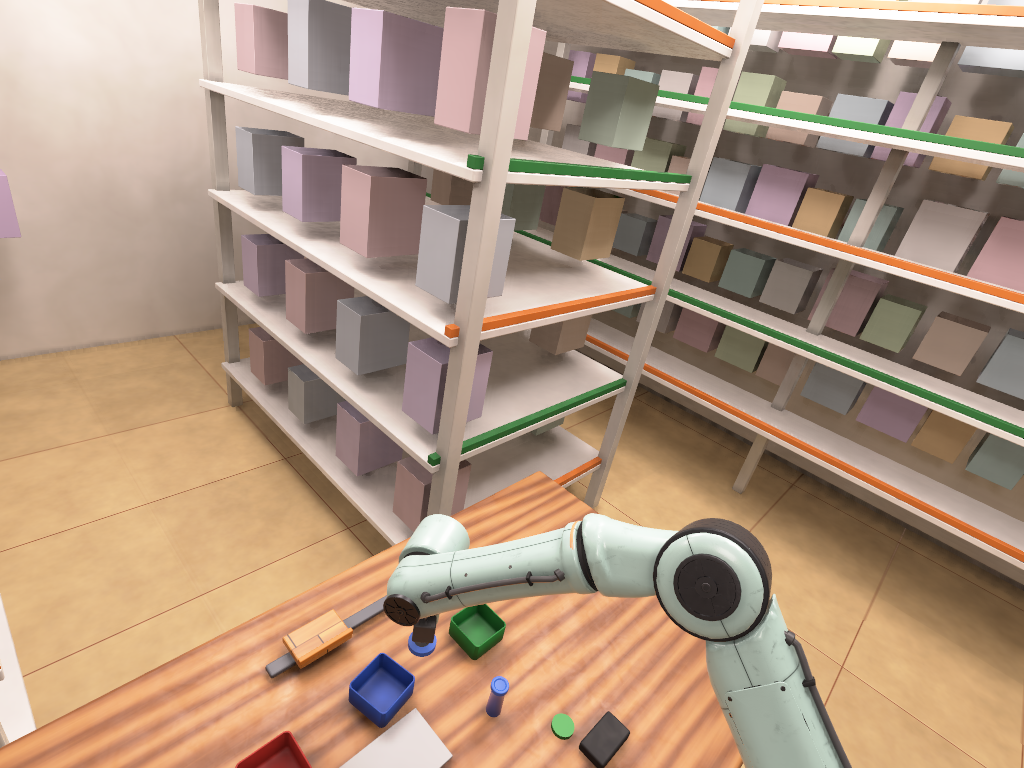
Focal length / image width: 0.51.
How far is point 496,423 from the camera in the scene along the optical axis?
2015 mm

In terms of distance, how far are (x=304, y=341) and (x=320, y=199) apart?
0.607 meters

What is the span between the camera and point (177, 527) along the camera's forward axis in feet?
7.347

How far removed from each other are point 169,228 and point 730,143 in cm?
346.0

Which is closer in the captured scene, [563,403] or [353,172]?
[353,172]

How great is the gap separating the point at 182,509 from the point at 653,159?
310.5 cm

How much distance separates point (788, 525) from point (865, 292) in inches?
51.28

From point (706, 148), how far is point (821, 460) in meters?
1.525

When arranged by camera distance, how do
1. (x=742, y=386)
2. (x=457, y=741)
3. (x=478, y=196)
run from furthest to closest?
(x=742, y=386) → (x=478, y=196) → (x=457, y=741)

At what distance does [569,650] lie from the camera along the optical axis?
3.892ft

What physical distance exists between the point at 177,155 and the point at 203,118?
10.57 inches

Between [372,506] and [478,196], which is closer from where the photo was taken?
[478,196]

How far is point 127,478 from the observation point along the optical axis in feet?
7.965

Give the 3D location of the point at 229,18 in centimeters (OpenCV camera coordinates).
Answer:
(-161.1, -208.4, 308.0)

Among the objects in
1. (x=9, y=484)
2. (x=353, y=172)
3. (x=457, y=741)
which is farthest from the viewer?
(x=9, y=484)

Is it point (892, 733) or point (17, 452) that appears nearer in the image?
point (892, 733)

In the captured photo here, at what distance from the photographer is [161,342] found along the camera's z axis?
3.521m

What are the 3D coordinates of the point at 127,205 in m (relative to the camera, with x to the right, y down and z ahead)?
(-2.229, -1.035, 3.130)

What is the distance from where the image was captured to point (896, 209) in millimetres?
2510

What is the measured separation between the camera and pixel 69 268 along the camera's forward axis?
3.069 m

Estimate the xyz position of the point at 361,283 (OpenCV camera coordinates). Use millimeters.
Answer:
(-493, -329, 1770)

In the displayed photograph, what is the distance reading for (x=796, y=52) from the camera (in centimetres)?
272.2

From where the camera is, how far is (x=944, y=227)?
240.6 cm
